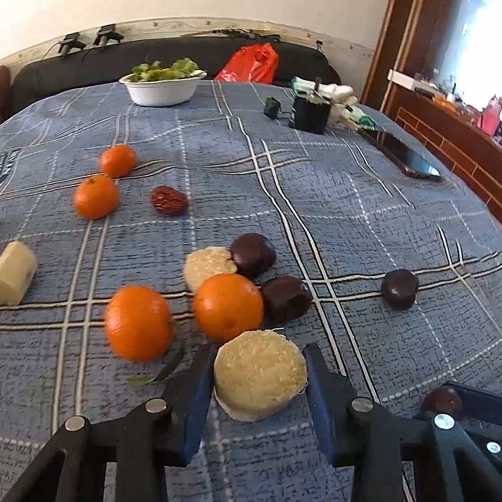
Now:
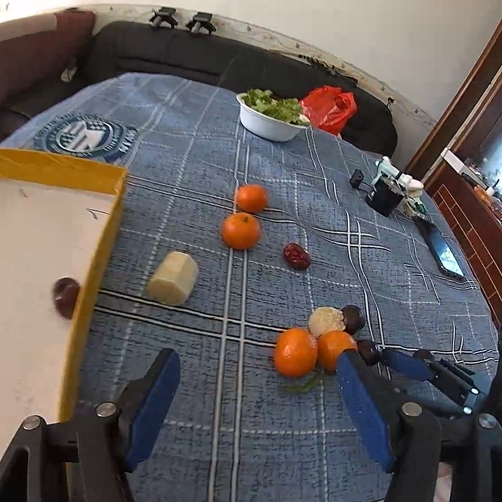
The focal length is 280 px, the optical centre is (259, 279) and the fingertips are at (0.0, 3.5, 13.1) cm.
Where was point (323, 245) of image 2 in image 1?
[213, 178]
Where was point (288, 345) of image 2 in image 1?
[114, 317]
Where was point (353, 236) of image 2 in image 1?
[261, 159]
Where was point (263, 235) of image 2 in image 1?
[131, 193]
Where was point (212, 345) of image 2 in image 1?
[51, 339]
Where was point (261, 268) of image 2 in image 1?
[124, 230]
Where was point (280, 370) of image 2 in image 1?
[123, 355]
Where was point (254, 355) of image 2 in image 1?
[101, 341]
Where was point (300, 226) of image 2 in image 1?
[181, 168]
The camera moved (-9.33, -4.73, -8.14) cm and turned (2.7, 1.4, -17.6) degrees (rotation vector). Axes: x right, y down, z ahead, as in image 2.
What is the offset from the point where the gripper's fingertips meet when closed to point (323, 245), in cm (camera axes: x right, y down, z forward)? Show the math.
Same point in image 1: (213, 178)
Lens distortion: small
Without the rotation = (213, 178) rotated by (-2.7, -1.4, 17.6) degrees = (237, 182)
Disparity in x = 237 - 323 = -86 px
Pixels from centre = 237 - 259 = -22 px
Depth = (focal length · move right - pixels from centre · move ahead) / disparity = (280 · (-9.33) - (-22) · (-8.14)) / (-86) = (-2612.4 - 179.08) / (-86) = -2791.48 / (-86) = 32.5 cm
Right of the camera ≈ 7.5 cm
Down from the camera ≈ -4.1 cm
Offset = (right, down, depth) - fingertips = (7.5, -4.1, 32.5) - (0.0, 3.5, 13.1) = (7.5, -7.6, 19.4) cm
Between the fingers? no
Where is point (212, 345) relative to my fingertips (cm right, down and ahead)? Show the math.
Same point in image 1: (51, 339)
Lens distortion: too large to triangulate
Depth by eye ≈ 20.3 cm
Right of the camera = (x - centre x) · depth / focal length = (212 - 259) · 20.3 / 280 = -3.4 cm
Down from the camera = (y - centre y) · depth / focal length = (345 - 279) · 20.3 / 280 = 4.8 cm
Offset = (right, down, depth) - fingertips = (-3.4, 4.8, 20.3) - (0.0, 3.5, 13.1) = (-3.4, 1.3, 7.2) cm
Between the fingers? no
